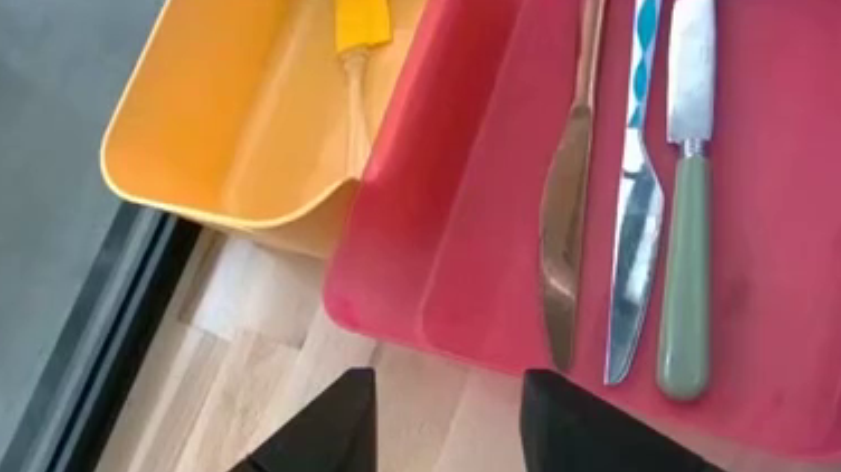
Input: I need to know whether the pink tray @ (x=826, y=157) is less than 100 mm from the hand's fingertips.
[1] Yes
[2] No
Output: [2] No
